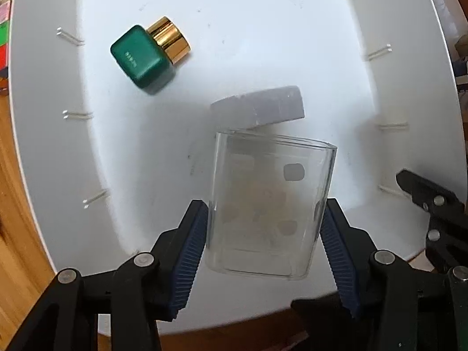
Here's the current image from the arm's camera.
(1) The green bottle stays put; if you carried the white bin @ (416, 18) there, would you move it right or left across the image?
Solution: Left
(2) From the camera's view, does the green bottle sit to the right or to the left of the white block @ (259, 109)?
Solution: Left
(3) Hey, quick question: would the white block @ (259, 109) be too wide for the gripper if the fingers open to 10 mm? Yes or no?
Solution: Yes
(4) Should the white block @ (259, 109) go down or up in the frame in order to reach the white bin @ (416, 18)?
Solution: Up
